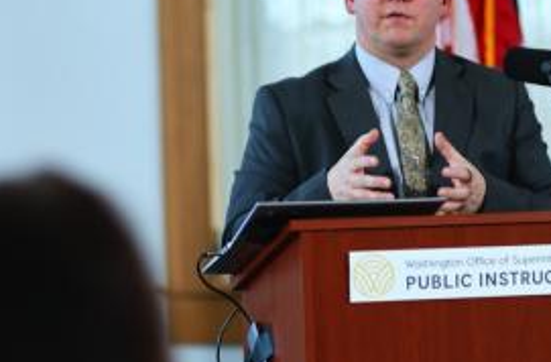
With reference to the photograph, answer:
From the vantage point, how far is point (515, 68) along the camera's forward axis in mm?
3503

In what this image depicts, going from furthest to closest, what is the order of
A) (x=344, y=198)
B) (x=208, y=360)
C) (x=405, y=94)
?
(x=208, y=360) > (x=405, y=94) > (x=344, y=198)

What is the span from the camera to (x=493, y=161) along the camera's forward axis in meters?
4.09

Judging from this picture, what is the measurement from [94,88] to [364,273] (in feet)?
10.9

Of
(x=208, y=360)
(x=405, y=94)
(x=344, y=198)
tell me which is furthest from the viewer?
(x=208, y=360)

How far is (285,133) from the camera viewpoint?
416 cm

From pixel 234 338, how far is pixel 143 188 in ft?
2.24

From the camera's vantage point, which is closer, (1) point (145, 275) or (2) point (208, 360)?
(1) point (145, 275)

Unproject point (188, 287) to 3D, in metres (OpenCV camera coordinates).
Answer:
(-0.33, 0.41, 6.18)

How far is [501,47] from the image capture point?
5486mm

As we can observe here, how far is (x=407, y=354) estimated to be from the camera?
3.14 m

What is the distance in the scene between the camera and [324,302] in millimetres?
3115

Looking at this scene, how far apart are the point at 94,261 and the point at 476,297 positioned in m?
2.13

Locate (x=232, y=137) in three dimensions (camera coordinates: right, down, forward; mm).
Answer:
(-165, -169, 6267)

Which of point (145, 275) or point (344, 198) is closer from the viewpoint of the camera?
point (145, 275)

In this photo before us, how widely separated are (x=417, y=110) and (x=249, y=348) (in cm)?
80

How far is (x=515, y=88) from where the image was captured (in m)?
4.20

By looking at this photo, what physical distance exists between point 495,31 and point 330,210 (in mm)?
2481

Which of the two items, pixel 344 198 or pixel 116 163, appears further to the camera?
pixel 116 163

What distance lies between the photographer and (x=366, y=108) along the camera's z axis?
13.7 feet

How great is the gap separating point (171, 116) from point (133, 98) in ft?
0.62

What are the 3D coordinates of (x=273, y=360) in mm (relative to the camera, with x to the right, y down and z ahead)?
(-4, 386, 3470)

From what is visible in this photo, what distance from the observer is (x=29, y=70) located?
250 inches
